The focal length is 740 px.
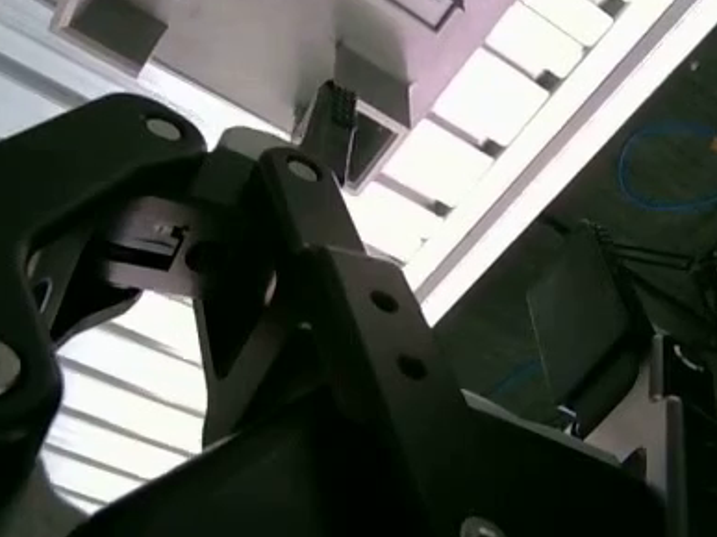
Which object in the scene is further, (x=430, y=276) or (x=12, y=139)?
(x=430, y=276)

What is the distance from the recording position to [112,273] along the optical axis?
0.343ft

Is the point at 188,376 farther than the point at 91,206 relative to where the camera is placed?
Yes

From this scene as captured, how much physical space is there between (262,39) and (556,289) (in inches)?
7.43

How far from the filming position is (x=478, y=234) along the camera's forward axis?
36.0 cm

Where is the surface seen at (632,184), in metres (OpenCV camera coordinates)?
(0.518, -0.159, 1.347)

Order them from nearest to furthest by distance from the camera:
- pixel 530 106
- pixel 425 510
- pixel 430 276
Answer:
pixel 425 510 → pixel 530 106 → pixel 430 276

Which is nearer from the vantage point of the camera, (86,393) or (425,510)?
(425,510)

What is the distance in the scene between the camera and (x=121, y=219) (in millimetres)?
100

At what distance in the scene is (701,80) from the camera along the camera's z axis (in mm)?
1206

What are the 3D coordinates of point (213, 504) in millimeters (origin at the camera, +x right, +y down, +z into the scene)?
(-13, 21, 66)

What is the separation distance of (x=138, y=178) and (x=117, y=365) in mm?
351

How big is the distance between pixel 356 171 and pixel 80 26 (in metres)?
0.113

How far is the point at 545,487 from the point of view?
0.269ft

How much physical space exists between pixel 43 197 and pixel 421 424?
50 mm

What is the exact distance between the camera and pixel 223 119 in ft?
1.062

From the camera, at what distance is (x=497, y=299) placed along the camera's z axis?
1.537m

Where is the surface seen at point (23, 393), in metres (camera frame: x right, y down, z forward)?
(-0.028, 0.011, 0.065)

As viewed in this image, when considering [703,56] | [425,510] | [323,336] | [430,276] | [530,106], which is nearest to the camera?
[425,510]

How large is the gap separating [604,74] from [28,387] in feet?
0.953

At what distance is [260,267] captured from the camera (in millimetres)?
108

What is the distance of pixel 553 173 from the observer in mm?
336

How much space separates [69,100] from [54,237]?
0.868ft
